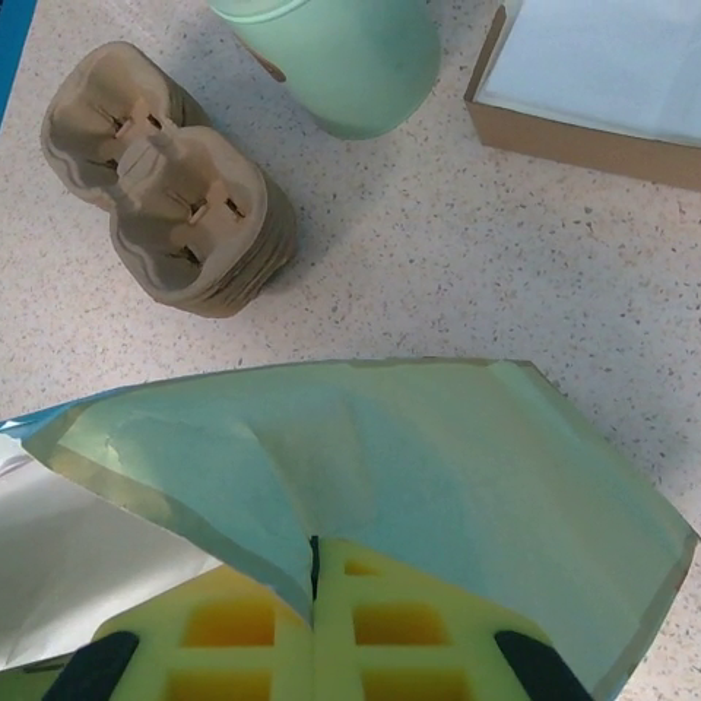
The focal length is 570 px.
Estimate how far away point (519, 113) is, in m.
0.312
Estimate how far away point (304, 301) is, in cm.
41.9
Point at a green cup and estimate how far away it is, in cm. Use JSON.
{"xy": [357, 62], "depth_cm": 33.8}
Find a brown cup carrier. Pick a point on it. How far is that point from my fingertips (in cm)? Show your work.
Where the fingertips would meet: at (314, 568), depth: about 9.3 cm
Brown cup carrier: at (202, 222), depth: about 40.6 cm
Forward = object depth - fingertip depth = 40.6 - 9.3 = 31.3 cm
Right of the fingertips: about -7.5 cm
Down from the fingertips: about -13.0 cm
Straight-line distance = sqrt(forward^2 + right^2 + down^2) = sqrt(31.3^2 + (-7.5)^2 + (-13.0)^2) = 34.7 cm
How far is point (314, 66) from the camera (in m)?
0.335
